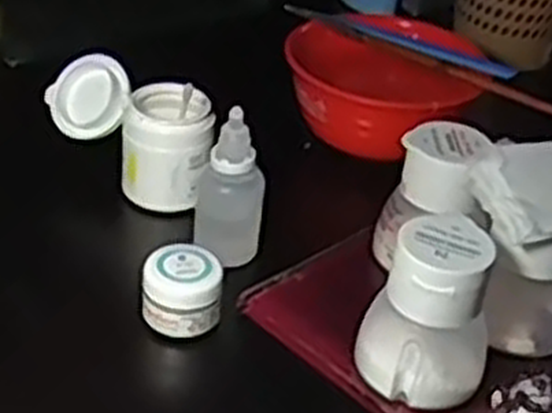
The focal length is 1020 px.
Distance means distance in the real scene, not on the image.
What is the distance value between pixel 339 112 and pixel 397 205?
9.2 cm

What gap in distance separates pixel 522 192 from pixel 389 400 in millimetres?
96

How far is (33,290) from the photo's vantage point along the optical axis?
1.827 feet

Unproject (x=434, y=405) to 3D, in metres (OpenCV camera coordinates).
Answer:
(0.060, 0.076, 0.389)

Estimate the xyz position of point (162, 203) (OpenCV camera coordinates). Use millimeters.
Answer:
(-55, -2, 493)

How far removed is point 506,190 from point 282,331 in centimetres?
10.9

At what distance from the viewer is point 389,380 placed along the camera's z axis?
388 millimetres

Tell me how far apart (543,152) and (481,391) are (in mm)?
100

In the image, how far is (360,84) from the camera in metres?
0.593

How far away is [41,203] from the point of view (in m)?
0.566

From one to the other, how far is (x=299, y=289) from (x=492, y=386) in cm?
9.2

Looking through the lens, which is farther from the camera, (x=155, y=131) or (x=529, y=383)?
(x=155, y=131)

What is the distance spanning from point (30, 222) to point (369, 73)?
20.9cm

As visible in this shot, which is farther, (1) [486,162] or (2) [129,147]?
(2) [129,147]

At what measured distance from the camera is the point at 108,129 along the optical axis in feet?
1.625

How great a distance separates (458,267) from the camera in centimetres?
36.6

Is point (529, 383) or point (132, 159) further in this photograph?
point (132, 159)

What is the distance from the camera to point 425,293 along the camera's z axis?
0.369 m

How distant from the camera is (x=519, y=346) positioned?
422mm

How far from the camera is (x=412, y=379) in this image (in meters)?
0.388

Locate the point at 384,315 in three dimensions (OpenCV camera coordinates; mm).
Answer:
(42, 42, 395)
